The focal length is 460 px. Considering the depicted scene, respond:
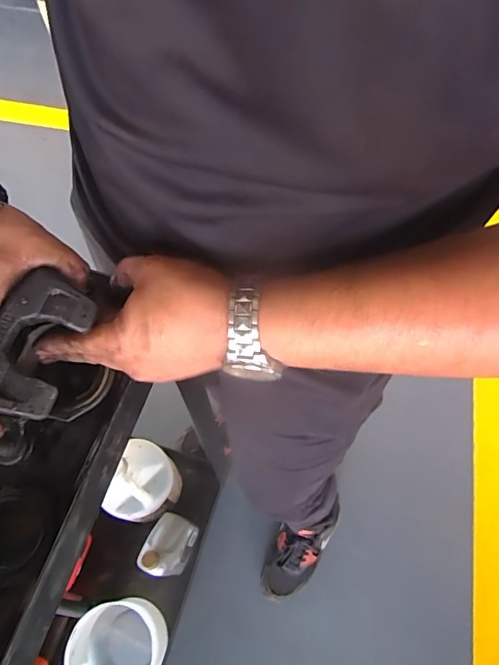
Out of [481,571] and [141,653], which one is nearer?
[141,653]

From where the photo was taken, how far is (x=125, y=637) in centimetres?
93.1

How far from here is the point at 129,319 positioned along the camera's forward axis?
287 millimetres

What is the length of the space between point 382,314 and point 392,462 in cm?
103.7

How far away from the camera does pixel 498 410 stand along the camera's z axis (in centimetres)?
120.1

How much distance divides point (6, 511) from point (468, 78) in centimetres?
39.0

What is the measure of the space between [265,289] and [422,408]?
1069mm

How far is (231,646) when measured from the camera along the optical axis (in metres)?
0.99

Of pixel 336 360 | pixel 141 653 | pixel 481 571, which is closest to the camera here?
pixel 336 360

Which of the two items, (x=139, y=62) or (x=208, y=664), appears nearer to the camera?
(x=139, y=62)

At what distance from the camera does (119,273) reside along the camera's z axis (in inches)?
12.48

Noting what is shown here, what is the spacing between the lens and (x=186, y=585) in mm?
964

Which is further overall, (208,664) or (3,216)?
(208,664)

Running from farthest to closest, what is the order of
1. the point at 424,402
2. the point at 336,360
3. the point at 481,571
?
1. the point at 424,402
2. the point at 481,571
3. the point at 336,360

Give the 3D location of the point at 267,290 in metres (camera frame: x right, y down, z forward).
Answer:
(0.011, -0.025, 0.276)

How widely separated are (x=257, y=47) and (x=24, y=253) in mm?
200

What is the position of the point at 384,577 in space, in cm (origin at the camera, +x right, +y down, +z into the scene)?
(31.1, 56.5, 105.4)

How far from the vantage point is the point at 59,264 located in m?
0.30

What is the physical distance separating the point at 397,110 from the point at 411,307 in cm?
11.1

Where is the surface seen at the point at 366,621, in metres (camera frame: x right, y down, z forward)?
(0.257, 0.636, 1.004)

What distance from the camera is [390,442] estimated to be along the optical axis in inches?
47.17

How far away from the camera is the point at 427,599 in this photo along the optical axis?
1027 mm

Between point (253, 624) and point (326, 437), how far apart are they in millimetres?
763
